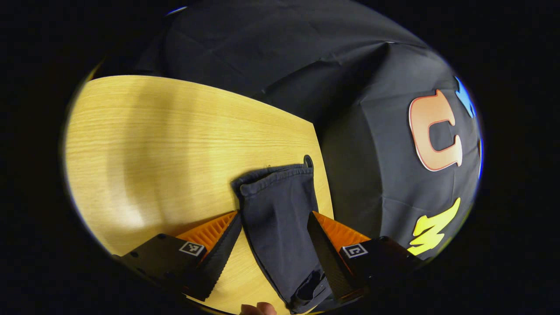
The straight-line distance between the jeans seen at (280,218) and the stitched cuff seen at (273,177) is 70 mm.
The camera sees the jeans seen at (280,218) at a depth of 187 mm.
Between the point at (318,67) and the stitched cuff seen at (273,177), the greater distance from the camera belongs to the point at (318,67).
